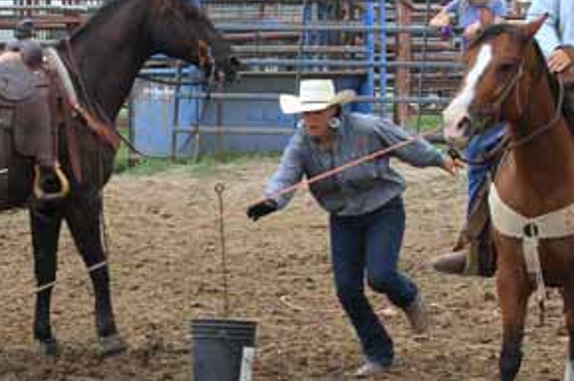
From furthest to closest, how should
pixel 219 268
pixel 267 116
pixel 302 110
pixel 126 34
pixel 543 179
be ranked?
pixel 267 116
pixel 219 268
pixel 126 34
pixel 302 110
pixel 543 179

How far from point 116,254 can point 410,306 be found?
5.59 metres

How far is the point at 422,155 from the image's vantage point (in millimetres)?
14623

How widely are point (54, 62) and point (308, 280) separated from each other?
3483 millimetres

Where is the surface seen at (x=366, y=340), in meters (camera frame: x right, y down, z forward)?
(0.36, 0.69, 14.85)

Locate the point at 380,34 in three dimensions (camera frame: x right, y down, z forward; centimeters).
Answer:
(81, -135, 2818)

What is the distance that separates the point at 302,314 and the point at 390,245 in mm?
2786

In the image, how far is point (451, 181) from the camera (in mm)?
24583

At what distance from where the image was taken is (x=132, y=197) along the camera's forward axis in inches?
962

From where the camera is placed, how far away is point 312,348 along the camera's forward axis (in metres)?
15.9

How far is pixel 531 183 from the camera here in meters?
11.8

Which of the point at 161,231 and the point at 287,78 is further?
the point at 287,78

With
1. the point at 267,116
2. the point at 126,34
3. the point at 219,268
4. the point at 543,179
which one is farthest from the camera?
the point at 267,116

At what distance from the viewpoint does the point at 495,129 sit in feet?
44.7

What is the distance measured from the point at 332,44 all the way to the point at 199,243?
25.5 feet

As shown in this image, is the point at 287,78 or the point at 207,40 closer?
the point at 207,40

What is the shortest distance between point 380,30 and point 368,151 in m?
10.8

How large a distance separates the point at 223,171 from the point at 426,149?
11.4 metres

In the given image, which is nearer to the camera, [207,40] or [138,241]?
[207,40]

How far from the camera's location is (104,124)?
645 inches

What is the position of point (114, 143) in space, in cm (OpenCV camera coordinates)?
(-87, -24, 1639)

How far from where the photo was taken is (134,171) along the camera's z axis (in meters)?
26.3

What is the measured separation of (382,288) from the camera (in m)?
14.9
